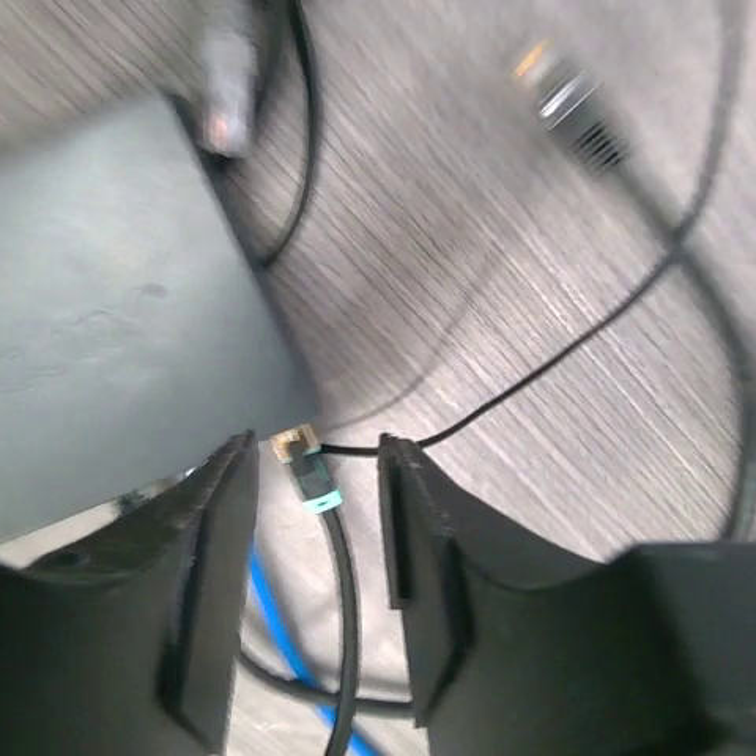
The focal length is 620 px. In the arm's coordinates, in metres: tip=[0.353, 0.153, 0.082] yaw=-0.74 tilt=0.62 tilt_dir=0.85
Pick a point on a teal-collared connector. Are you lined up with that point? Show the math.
Teal-collared connector: pixel (315, 474)
Where the gripper would land if lowered straight down: (322, 406)
Gap right in the picture ~ -0.003 m
Gap up in the picture ~ -0.028 m
Picture right, in the arm's axes = (cos(yaw), sin(yaw)) = (cos(-0.74), sin(-0.74)) = (0.738, -0.674)
Picture up, in the arm's axes = (-sin(yaw), cos(yaw)) = (0.674, 0.738)
Move = gap right * picture right + gap up * picture up = -0.003 * (0.738, -0.674) + (-0.028) * (0.674, 0.738) = (-0.021, -0.019) m
Goal = tip + move = (0.353, 0.153) + (-0.021, -0.019) = (0.332, 0.134) m
Length of the move = sqrt((-0.021)**2 + (-0.019)**2) = 0.028 m
Lined up (within 0.02 m)? 0.028 >= 0.02, so no
